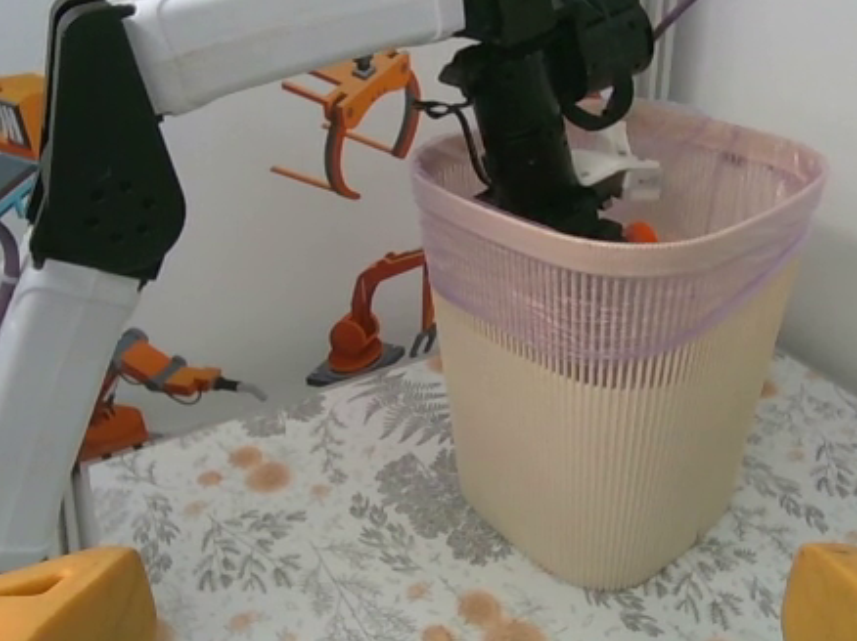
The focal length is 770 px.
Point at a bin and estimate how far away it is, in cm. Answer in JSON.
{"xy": [607, 364], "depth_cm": 46.5}
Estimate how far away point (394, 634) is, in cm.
55.7
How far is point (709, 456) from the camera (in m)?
0.548
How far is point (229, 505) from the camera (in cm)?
67.9
